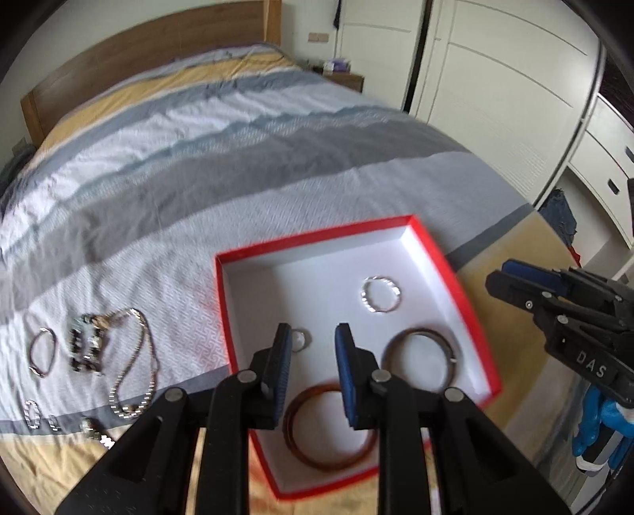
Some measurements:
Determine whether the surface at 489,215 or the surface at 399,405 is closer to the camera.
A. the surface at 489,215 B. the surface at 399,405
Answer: B.
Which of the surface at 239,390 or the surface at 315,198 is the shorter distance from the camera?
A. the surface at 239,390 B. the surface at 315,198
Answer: A.
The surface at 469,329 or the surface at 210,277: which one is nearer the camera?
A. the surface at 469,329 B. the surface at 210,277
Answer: A.
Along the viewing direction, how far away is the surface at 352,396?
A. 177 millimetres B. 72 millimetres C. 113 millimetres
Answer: B.
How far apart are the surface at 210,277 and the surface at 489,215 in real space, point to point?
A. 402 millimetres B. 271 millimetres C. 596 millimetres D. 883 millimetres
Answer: A.
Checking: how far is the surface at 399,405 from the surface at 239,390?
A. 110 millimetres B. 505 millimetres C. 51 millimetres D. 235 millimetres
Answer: C.
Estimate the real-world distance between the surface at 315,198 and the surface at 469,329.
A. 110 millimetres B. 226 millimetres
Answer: B.
